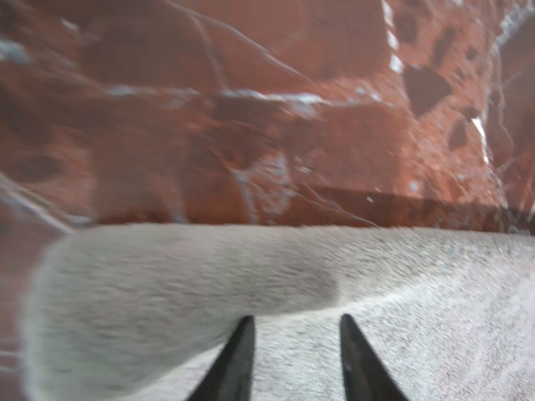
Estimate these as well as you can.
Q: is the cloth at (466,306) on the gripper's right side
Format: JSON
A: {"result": true}
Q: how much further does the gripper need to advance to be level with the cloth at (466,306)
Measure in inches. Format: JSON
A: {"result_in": 1.2}
